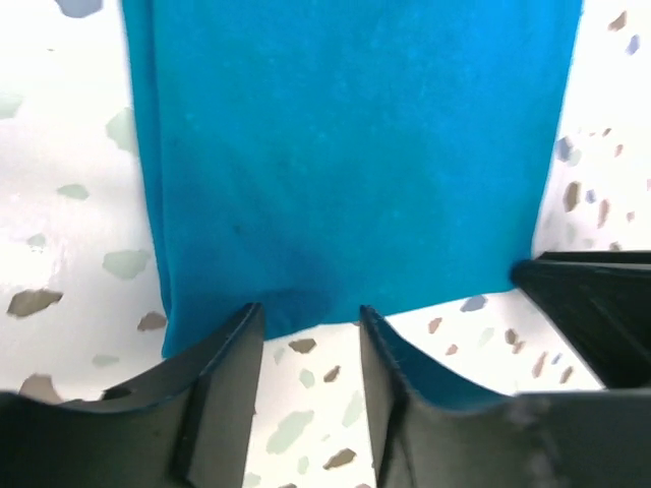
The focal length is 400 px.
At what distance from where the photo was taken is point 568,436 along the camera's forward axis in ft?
0.104

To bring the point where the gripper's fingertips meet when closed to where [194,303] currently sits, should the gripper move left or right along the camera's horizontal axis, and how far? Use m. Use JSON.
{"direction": "left", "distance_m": 0.045}

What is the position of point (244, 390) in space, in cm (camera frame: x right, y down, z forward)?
(-2.6, 4.2, 11.5)

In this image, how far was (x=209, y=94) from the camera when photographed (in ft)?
0.448

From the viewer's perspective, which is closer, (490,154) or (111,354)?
(111,354)

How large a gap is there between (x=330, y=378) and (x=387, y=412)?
114mm

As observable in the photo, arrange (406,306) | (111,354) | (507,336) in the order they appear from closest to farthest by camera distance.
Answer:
(111,354) → (406,306) → (507,336)

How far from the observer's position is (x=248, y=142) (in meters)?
0.146

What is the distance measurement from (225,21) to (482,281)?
179 millimetres

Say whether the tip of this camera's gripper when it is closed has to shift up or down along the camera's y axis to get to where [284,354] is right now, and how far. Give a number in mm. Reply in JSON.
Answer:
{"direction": "down", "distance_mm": 25}

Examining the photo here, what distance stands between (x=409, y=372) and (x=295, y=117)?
0.107 m

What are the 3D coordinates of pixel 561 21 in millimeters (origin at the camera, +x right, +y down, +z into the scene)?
(117, -115, 200)

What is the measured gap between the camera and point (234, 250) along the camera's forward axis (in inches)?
6.08

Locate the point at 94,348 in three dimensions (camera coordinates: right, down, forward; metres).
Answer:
(-0.087, 0.037, 0.144)

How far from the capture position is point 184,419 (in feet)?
0.222

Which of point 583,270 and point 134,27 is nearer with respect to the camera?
point 134,27

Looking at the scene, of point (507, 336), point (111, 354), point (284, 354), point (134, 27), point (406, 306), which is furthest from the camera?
point (507, 336)

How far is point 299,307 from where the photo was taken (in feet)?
0.571

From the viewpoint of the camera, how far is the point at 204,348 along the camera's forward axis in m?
0.099

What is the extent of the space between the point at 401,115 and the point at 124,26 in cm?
10.8

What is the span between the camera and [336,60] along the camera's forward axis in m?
0.154

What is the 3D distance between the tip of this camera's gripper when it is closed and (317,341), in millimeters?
44

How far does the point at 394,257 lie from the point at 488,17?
0.389 ft

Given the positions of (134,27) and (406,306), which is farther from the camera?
(406,306)

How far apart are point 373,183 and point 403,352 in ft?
0.309

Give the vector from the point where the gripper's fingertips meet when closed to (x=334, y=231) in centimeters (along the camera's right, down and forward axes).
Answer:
(0.9, -3.1, 2.4)

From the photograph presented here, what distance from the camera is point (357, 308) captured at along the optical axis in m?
0.190
